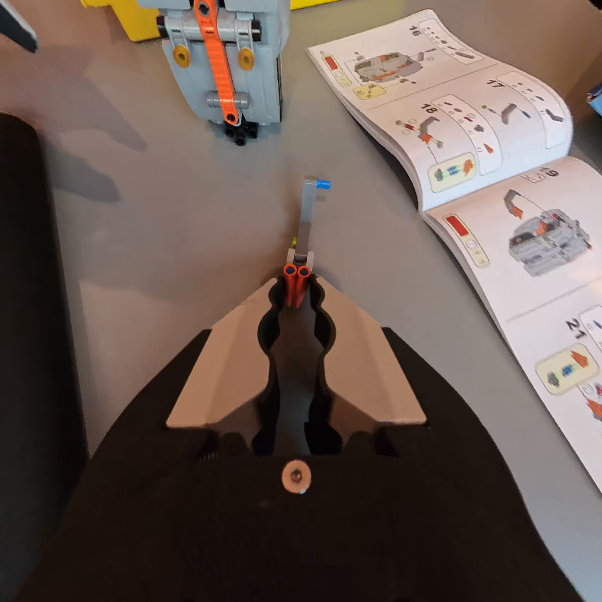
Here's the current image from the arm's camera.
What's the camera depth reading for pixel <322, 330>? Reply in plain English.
The distance between the lens and pixel <322, 330> is 106 millimeters.

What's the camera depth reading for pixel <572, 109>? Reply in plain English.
The distance between the lens and pixel <572, 109> is 200 millimeters.

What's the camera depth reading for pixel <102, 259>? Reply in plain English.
The distance between the lens and pixel <102, 259> is 158 millimeters.

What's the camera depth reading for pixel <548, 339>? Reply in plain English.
The distance between the lens and pixel <548, 339> is 145 millimeters.

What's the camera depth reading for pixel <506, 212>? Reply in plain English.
The distance between the lens and pixel <506, 212> is 162 millimeters.

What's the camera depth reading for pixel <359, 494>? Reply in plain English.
The distance between the lens and pixel <359, 494> is 48 millimeters.

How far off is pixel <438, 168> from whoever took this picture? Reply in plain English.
The camera is separated from pixel <438, 168> by 161 millimeters.

